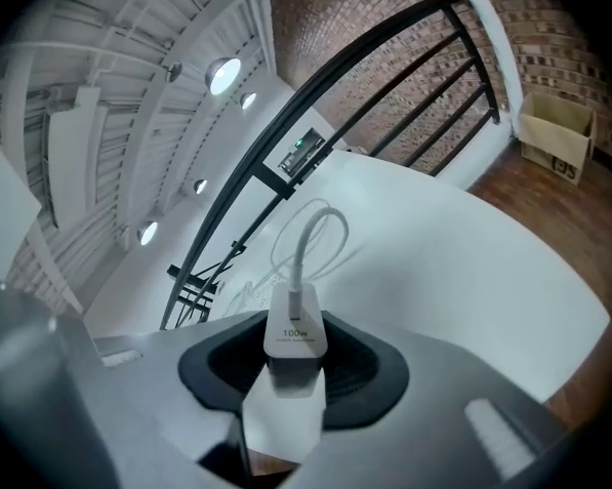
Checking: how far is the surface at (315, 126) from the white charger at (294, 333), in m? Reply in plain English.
The direct distance between the surface at (315, 126) and the white charger at (294, 333) works out to 5.670 m.
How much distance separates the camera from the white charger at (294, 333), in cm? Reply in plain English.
The depth of the white charger at (294, 333) is 7.5 cm.
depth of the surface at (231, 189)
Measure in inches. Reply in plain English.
Looking through the camera, the surface at (231, 189) is about 24.8 in away.
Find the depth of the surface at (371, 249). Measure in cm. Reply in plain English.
The distance between the lens and the surface at (371, 249) is 17.3 cm.
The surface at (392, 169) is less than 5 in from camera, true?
Nope
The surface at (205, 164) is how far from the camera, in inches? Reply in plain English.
Seen from the camera, the surface at (205, 164) lies at a depth of 169.3 in.
